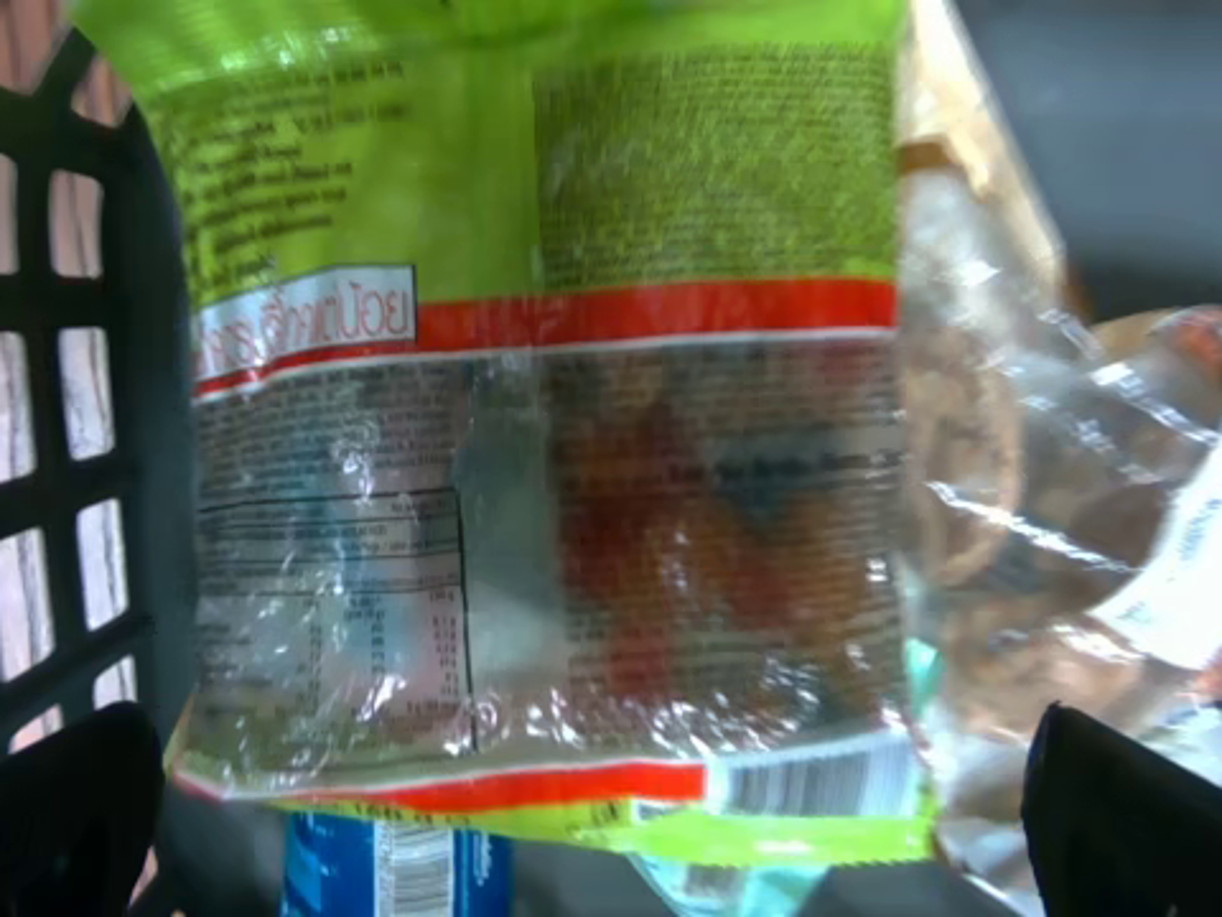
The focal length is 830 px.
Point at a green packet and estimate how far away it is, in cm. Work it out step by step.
Position in the image: (538, 202)
Opposite edges: (197, 440), (895, 418)
Size in pixels = √((895 − 197)² + (440 − 418)²) = 698 px
Real size ≈ 12.3 cm
Distance from the camera = focal length × real size ÷ size in pixels = 830 × 12.3 ÷ 698 = 14.6 cm
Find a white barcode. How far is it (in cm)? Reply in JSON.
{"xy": [854, 778], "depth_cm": 14.1}
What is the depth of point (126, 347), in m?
0.178
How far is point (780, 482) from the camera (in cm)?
13.8
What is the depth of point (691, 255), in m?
0.137
